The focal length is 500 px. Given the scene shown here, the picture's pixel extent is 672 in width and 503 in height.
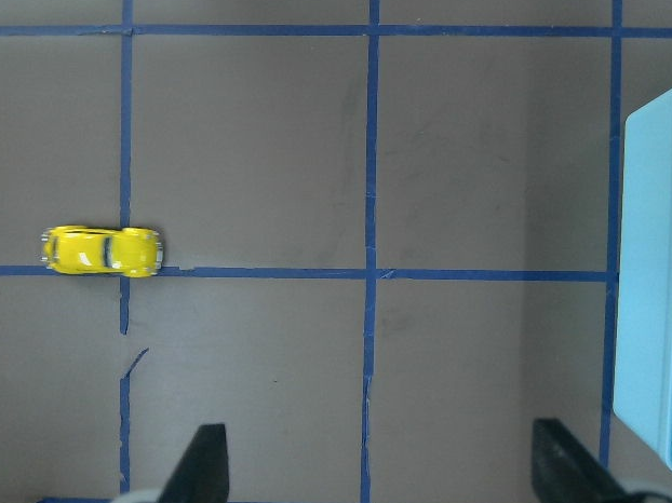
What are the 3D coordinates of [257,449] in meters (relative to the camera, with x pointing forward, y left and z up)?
(0.509, 0.079, -0.201)

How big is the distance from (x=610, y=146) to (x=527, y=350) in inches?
8.57

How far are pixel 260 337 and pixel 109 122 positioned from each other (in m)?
0.26

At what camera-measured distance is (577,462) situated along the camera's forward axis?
4.67 inches

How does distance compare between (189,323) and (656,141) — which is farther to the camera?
(189,323)

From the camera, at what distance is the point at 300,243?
1.636ft

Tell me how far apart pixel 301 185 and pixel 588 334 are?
0.32 meters

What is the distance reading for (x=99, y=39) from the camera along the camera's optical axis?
0.49m

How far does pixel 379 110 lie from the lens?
0.49 metres

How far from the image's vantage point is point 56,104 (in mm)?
497

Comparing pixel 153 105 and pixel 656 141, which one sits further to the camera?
pixel 153 105

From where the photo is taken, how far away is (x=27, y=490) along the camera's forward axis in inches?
20.32

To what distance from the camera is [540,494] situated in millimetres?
140

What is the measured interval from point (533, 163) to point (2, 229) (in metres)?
0.53

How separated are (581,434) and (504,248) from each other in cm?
20.4

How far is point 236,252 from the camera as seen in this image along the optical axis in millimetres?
501

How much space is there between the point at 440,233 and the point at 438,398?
0.17 m

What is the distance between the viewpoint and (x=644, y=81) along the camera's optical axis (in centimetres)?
48.1

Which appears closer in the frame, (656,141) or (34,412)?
(656,141)

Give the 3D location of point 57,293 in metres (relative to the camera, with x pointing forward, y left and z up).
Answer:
(0.507, 0.281, -0.042)

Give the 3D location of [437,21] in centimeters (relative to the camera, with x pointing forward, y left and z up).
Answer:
(48.5, -9.9, 22.6)

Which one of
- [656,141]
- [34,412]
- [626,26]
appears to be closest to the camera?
[656,141]

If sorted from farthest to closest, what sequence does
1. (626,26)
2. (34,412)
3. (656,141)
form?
(34,412) → (626,26) → (656,141)
